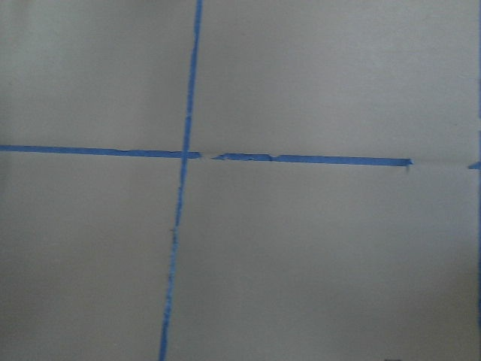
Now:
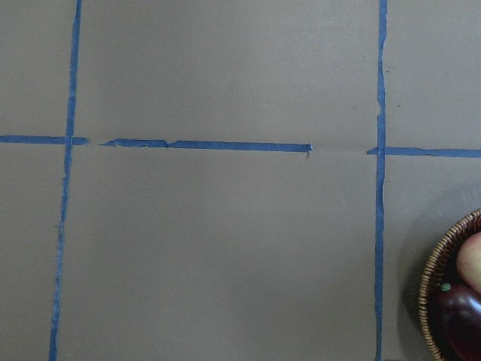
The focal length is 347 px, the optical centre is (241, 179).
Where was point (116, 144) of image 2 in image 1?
[226, 158]
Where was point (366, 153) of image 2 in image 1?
[468, 167]
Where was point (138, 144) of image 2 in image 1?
[245, 158]
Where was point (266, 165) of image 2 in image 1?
[365, 178]
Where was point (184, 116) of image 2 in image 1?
[287, 133]
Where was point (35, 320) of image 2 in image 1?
[150, 312]
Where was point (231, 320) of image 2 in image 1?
[330, 326]
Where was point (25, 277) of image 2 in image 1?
[143, 273]
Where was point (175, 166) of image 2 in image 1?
[278, 178]
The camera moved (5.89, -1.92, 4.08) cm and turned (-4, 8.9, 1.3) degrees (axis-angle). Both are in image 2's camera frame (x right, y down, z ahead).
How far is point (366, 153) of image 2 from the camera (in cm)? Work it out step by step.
Match in image 1: (468, 167)
Lens distortion: small
With the camera's turn undone = (468, 167) rotated by (4, -8.9, -1.3) degrees = (398, 140)
Parallax in x = 398 − 366 = 32 px
Pixels from centre = 398 − 241 = 157 px
Depth = (focal length × move right − pixels from centre × move ahead) / parallax = (347 × 5.89 − 157 × 4.08) / 32 = (2043.83 − 640.56) / 32 = 1403.27 / 32 = 43.9 cm
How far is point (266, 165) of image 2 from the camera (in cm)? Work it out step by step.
Match in image 1: (365, 178)
Lens distortion: small
With the camera's turn undone = (365, 178) rotated by (4, -8.9, -1.3) degrees = (307, 152)
Parallax in x = 307 − 266 = 41 px
Pixels from centre = 307 − 241 = 66 px
Depth = (focal length × move right − pixels from centre × move ahead) / parallax = (347 × 5.89 − 66 × 4.08) / 41 = (2043.83 − 269.28) / 41 = 1774.55 / 41 = 43.3 cm
